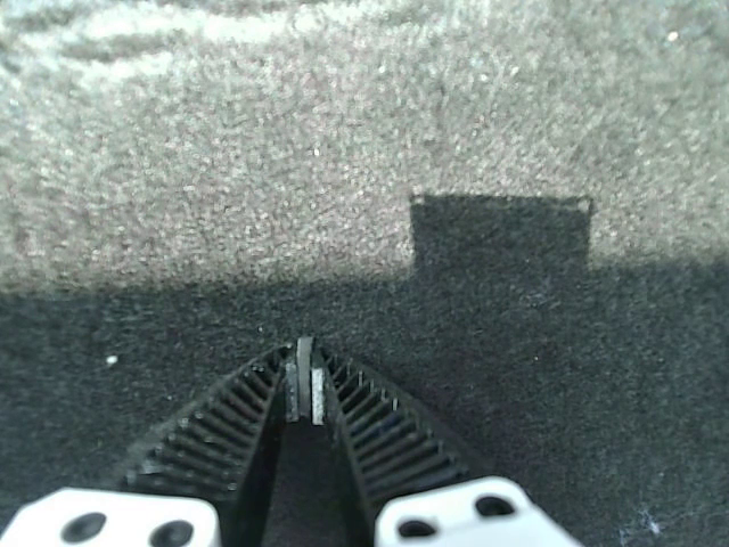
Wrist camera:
| distance camera to the spot at pixel <717, 377> | 14 cm |
| distance camera to the spot at pixel <310, 483> | 14 cm |
| more remote of the spot at pixel <148, 328> and the spot at pixel <461, 506> | the spot at pixel <148, 328> |
| distance from camera to the spot at pixel <312, 494> | 15 cm |
| depth to the spot at pixel <344, 237> | 13 cm |
| the spot at pixel <350, 78> range from camera | 12 cm |
